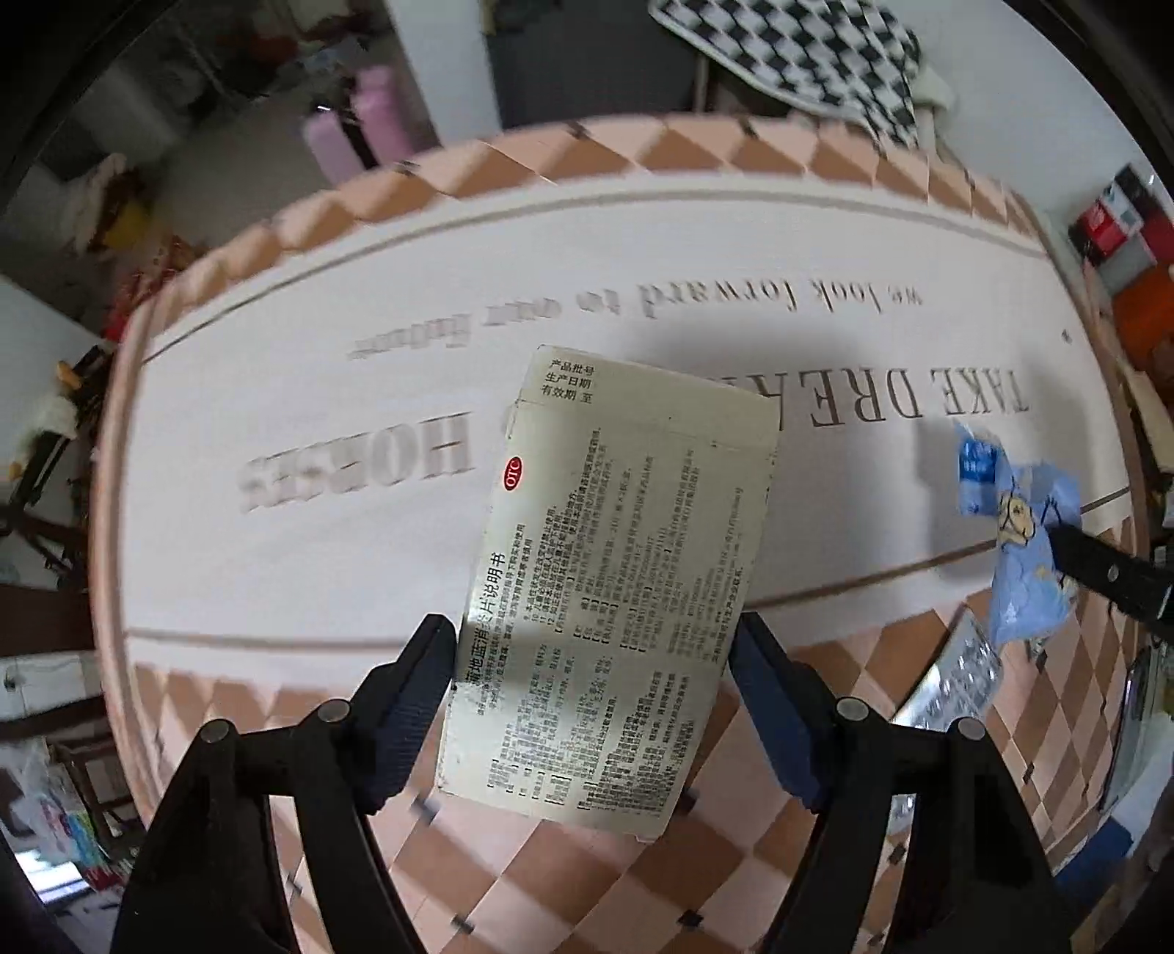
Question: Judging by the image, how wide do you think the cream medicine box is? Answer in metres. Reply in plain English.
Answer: The estimated width of the cream medicine box is 0.072 m.

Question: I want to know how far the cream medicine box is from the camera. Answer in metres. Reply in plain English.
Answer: Along the camera's viewing axis, the cream medicine box is 0.116 m out.

